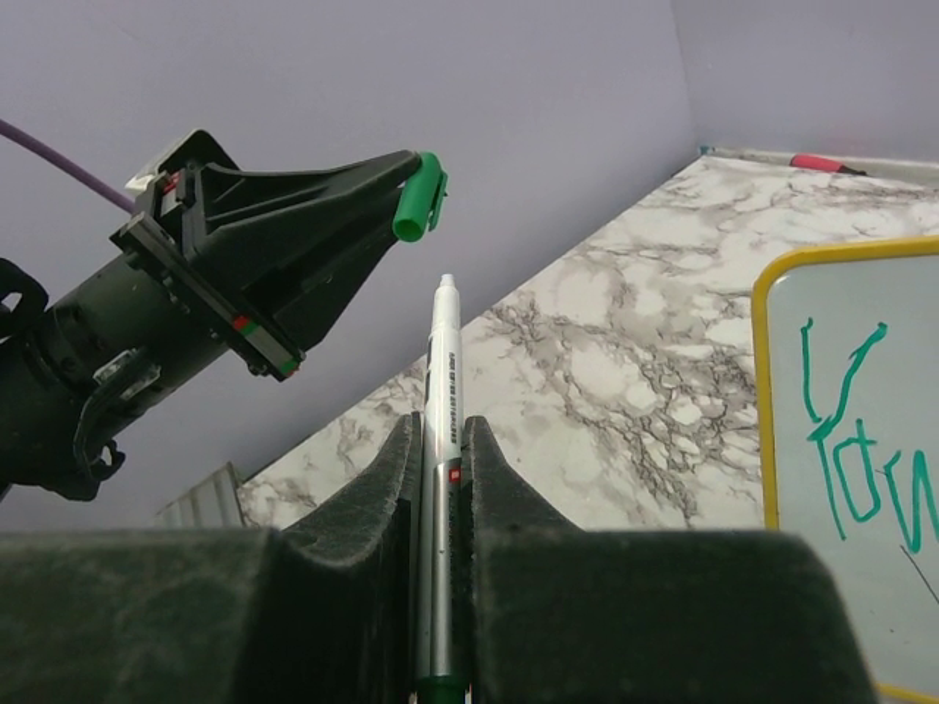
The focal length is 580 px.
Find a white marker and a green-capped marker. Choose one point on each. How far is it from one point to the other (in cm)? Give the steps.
White marker: at (442, 682), depth ≈ 8.5 cm
Green-capped marker: at (426, 189), depth ≈ 20.0 cm
Difference in the image plane ≈ 10.7 cm
Depth difference = 20.0 − 8.5 = 11.5 cm
Total distance = √(difference in the image plane² + depth difference²) = √(10.7² + 11.5²) = 15.7 cm
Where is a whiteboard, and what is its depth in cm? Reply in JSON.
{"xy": [845, 316], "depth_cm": 21.2}
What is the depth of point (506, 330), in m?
0.628
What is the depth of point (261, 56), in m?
0.515
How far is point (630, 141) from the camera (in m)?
0.744
